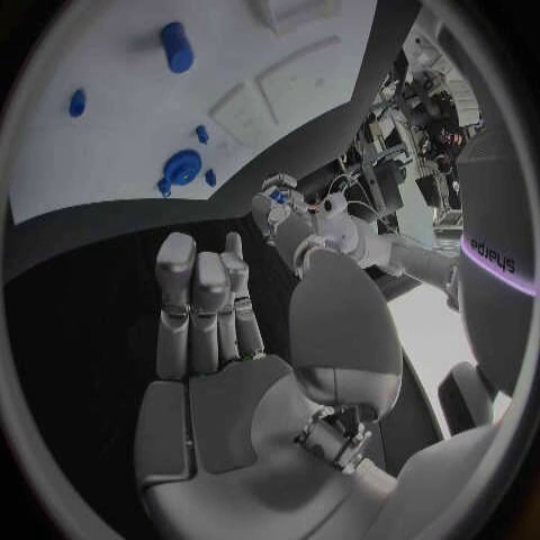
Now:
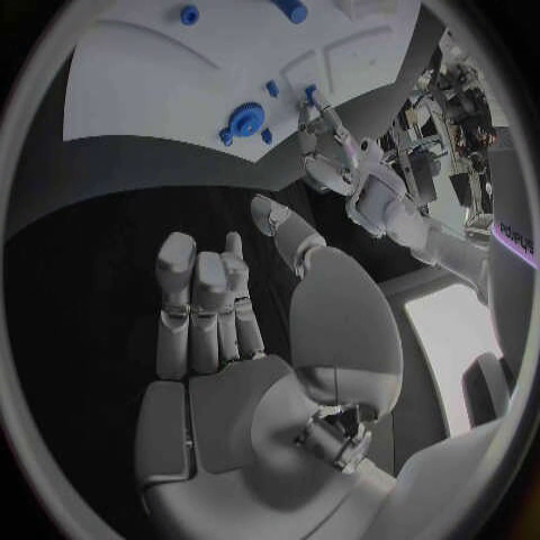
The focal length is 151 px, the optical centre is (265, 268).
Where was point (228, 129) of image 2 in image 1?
[165, 181]
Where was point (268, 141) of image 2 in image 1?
[212, 183]
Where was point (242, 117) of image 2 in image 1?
[175, 168]
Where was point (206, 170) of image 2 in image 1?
[154, 216]
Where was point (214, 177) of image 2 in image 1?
[164, 220]
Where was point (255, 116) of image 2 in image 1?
[189, 164]
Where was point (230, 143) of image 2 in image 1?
[168, 194]
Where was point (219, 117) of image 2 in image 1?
[153, 171]
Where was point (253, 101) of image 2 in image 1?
[185, 149]
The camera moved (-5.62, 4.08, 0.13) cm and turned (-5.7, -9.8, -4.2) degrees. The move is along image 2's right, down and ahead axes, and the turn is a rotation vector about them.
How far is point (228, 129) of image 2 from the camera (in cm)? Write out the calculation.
Same point in image 1: (165, 181)
Lens distortion: too large to triangulate
Depth by eye ~ 20.8 cm
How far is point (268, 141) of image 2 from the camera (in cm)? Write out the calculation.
Same point in image 1: (212, 183)
Lens distortion: too large to triangulate
Depth by eye ~ 26.2 cm
